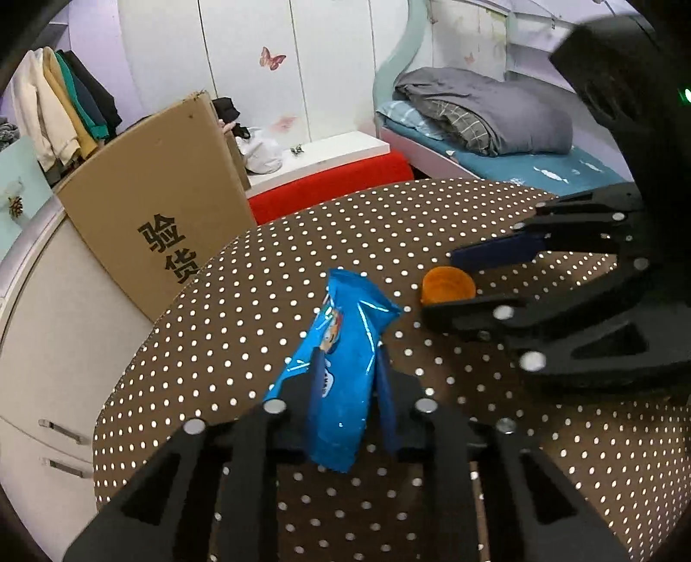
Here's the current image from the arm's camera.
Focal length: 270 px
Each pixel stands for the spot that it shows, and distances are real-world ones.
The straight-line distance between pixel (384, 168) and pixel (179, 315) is 113 cm.
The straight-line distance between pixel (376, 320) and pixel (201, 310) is 12 cm.
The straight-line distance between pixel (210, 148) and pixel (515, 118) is 112 cm.
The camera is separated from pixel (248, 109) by 96 cm.
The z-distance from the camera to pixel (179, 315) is 16 cm.
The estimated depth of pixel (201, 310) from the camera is 17 cm.
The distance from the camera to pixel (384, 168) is 110 cm.
